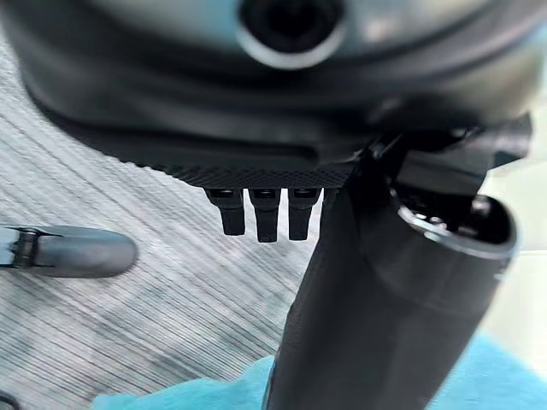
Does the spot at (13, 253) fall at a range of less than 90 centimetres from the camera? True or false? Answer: true
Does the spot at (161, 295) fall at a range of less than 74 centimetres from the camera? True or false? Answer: true
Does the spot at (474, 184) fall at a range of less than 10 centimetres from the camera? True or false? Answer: true
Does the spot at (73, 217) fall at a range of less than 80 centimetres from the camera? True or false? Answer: true
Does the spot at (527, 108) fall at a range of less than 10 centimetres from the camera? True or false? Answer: true
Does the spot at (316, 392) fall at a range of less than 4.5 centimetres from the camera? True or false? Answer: false
